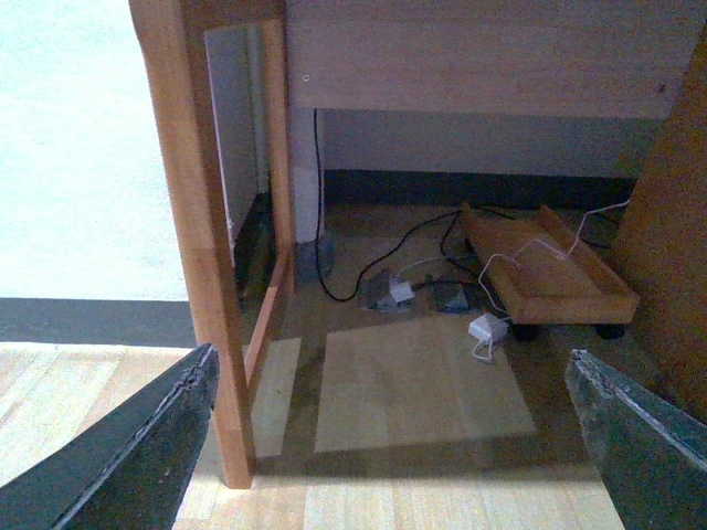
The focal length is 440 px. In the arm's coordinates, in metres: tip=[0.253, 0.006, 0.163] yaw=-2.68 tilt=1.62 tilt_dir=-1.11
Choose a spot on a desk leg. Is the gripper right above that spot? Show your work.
Desk leg: at (199, 220)
Where the gripper would land: below the image
Offset right in the image ≈ -0.146 m
Offset up in the image ≈ 0.304 m
Image right, in the arm's axes = (cos(yaw), sin(yaw)) = (cos(-2.68), sin(-2.68)) = (-0.895, -0.445)
Image up, in the arm's axes = (-sin(yaw), cos(yaw)) = (0.445, -0.895)
Move = offset right × image right + offset up × image up = -0.146 × (-0.895, -0.445) + 0.304 × (0.445, -0.895) = (0.266, -0.207) m
Goal = tip + move = (0.253, 0.006) + (0.266, -0.207) = (0.519, -0.201) m
Distance to move = √(0.266² + (-0.207)²) = 0.337 m
Lined up (within 0.02 m)? 0.337 ≥ 0.02, so no
